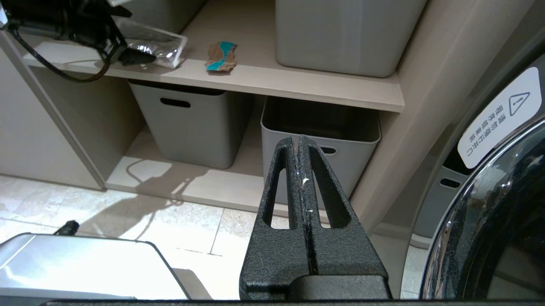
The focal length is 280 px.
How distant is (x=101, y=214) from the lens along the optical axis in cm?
79.9

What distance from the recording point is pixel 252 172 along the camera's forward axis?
2.897ft

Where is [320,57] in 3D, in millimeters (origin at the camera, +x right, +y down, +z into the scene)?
(85, -180, 509)

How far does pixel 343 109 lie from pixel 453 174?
523mm

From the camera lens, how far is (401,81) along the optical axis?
1.677ft

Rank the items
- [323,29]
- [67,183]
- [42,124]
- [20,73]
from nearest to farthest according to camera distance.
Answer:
1. [323,29]
2. [20,73]
3. [42,124]
4. [67,183]

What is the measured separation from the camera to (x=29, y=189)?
2.752ft

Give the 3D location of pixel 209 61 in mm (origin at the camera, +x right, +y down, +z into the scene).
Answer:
(-126, -180, 536)

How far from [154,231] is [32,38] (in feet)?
1.716

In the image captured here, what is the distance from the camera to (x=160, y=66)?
1.740 feet

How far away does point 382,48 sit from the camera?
1.572 ft

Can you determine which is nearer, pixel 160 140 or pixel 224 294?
pixel 224 294

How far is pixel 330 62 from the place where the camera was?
514mm

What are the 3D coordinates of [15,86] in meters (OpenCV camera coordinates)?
(-0.525, -0.139, 0.556)

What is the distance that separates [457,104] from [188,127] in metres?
0.605

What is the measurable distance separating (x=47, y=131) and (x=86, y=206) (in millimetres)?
265

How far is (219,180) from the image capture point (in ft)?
2.821

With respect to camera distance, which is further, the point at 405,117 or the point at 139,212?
the point at 139,212

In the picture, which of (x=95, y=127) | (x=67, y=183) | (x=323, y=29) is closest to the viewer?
(x=323, y=29)

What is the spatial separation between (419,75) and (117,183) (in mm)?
833

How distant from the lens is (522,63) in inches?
9.13

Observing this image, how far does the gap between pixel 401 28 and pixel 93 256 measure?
0.642m

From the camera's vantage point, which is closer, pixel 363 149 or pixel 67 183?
pixel 363 149
